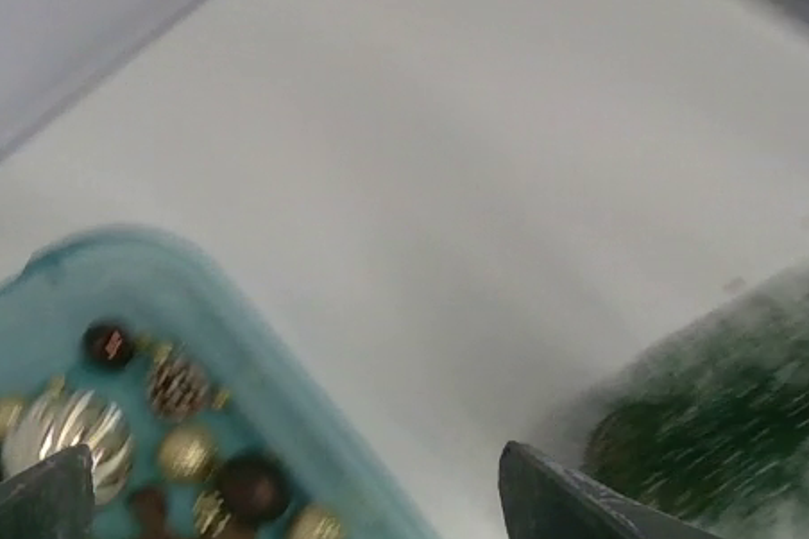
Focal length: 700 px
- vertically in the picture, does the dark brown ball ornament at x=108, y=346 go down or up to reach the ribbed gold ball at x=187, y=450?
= down
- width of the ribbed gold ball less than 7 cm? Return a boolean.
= True
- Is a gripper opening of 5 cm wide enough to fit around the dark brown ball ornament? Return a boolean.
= True
